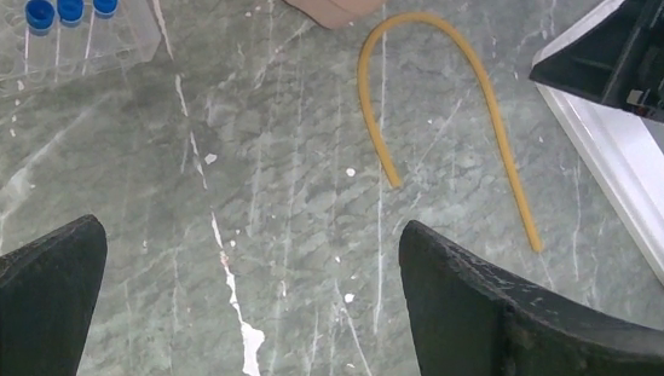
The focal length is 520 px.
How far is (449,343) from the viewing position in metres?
0.112

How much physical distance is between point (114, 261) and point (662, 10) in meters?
0.373

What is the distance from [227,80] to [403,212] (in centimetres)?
17.2

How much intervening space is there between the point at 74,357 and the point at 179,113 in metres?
0.250

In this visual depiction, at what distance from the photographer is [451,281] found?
4.29 inches

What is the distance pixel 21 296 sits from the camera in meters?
0.094

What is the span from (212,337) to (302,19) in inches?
9.96

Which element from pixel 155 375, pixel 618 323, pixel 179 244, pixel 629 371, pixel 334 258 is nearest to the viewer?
pixel 629 371

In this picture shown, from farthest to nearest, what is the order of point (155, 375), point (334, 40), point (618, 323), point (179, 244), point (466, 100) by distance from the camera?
1. point (466, 100)
2. point (334, 40)
3. point (179, 244)
4. point (155, 375)
5. point (618, 323)

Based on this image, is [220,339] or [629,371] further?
[220,339]

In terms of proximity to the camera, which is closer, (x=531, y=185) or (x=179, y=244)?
(x=179, y=244)

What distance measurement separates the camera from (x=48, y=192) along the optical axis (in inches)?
11.76

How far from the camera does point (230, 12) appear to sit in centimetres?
38.6

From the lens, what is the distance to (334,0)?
38.0 centimetres

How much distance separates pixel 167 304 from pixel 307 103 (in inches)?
7.15

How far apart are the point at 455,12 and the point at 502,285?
456 mm

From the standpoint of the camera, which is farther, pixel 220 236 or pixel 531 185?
pixel 531 185

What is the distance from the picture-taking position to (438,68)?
48.0 cm

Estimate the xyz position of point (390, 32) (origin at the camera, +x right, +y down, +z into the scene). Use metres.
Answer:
(0.050, -0.137, 0.461)

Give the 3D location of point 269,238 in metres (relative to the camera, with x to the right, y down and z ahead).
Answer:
(-0.045, 0.035, 0.365)

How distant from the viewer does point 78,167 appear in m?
0.310

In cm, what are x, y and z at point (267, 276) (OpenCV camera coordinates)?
(-4.5, 6.0, 35.9)

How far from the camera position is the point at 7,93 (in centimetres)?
29.5
